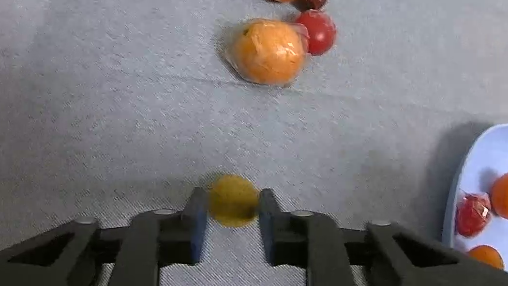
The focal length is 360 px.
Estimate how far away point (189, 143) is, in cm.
20.0
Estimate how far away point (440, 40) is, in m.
0.285
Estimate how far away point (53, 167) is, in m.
0.176
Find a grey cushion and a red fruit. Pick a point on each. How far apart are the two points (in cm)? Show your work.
Grey cushion: pixel (51, 27), depth: about 20.3 cm
Red fruit: pixel (319, 30), depth: about 22.2 cm
Offset across the image: about 17.0 cm
Depth offset = 22.2 - 20.3 = 1.9 cm
Total distance = sqrt(offset across the image^2 + depth offset^2) = sqrt(17.0^2 + 1.9^2) = 17.1 cm
